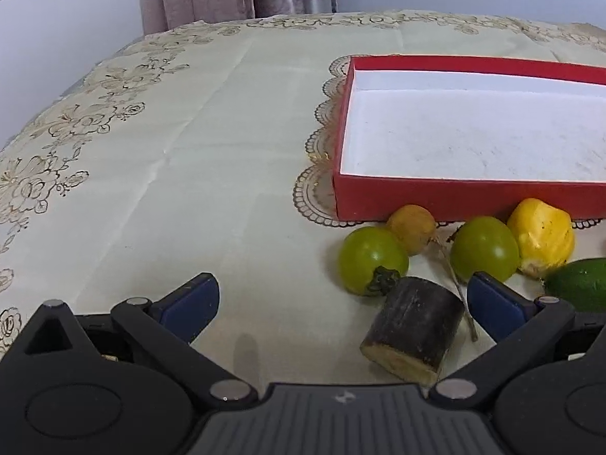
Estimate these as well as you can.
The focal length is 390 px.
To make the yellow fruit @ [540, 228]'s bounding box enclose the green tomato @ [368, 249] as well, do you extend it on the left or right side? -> left
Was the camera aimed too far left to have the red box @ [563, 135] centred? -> yes
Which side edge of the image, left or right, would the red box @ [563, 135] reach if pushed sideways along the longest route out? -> left
